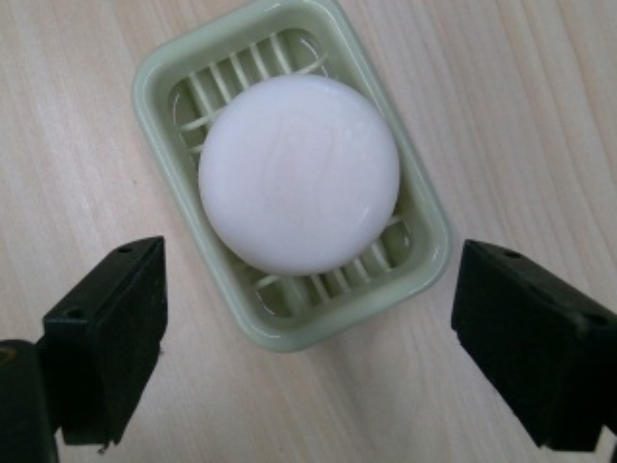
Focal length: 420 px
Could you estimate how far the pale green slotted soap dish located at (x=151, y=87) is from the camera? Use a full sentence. The distance from the camera to the pale green slotted soap dish located at (x=151, y=87) is 5.8 in.
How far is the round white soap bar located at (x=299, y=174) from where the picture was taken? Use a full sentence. The round white soap bar located at (x=299, y=174) is at a depth of 5.1 in.
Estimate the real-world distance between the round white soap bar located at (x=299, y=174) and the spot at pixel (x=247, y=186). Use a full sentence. The segment joining the round white soap bar located at (x=299, y=174) and the spot at pixel (x=247, y=186) has a length of 0.6 in.
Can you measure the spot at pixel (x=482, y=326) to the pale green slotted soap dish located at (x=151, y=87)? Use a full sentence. Between the spot at pixel (x=482, y=326) and the pale green slotted soap dish located at (x=151, y=87), the distance is 5.2 in.
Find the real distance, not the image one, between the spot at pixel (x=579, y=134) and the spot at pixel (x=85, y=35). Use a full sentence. Measured point to point, the spot at pixel (x=579, y=134) and the spot at pixel (x=85, y=35) are 8.7 in apart.
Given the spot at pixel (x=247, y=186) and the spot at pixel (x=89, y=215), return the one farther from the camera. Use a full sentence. For the spot at pixel (x=247, y=186) versus the spot at pixel (x=89, y=215), the deeper object is the spot at pixel (x=89, y=215).
